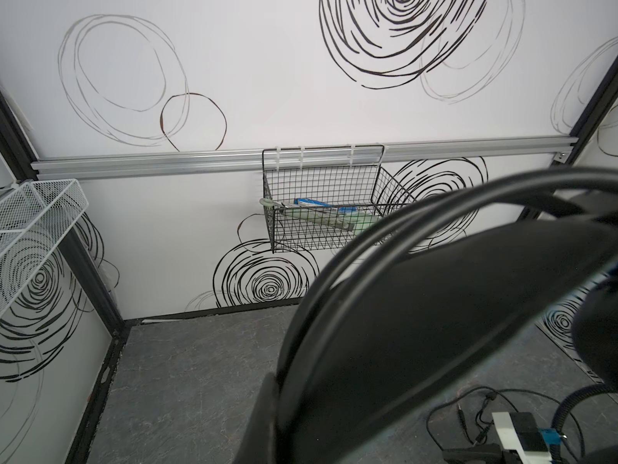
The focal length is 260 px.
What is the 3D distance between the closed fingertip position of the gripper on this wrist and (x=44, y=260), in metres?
0.441

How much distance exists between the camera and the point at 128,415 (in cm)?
49.8

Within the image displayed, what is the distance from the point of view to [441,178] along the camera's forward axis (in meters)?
0.700

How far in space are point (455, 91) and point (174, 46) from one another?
55.3 cm

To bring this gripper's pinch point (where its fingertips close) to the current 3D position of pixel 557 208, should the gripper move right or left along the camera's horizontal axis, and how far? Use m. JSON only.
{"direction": "right", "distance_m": 0.087}

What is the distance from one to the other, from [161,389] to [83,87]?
22.62 inches

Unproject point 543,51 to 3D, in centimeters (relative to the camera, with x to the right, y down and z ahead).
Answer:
(47.1, -34.2, 57.4)

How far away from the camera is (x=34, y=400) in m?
0.413

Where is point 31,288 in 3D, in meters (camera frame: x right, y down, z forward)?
(-0.510, 0.096, 0.429)

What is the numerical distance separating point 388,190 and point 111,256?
2.338 ft

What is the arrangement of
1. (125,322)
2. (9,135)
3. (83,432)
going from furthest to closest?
1. (125,322)
2. (83,432)
3. (9,135)

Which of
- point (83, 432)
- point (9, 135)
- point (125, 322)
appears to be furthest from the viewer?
point (125, 322)

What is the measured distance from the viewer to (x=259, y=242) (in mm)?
682

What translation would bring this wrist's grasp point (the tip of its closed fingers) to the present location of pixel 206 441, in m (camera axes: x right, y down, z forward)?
(-0.192, 0.329, 0.388)

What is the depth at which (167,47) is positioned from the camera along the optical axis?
16.17 inches

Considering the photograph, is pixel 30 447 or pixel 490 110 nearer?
pixel 30 447

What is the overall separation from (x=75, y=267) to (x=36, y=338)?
15.2 centimetres

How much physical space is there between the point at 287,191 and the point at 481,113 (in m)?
0.462

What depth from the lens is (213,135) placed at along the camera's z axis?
0.504 metres

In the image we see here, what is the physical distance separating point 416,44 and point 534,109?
0.350 metres

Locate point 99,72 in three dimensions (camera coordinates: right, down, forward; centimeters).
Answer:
(-35.0, -24.9, 40.5)

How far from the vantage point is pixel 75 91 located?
1.340ft

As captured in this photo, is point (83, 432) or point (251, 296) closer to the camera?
point (83, 432)

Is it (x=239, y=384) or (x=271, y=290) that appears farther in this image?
(x=271, y=290)

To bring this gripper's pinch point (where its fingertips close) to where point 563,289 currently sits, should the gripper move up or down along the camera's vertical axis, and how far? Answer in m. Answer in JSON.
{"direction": "up", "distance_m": 0.041}

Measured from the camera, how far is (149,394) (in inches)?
20.96

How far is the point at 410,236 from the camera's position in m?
0.075
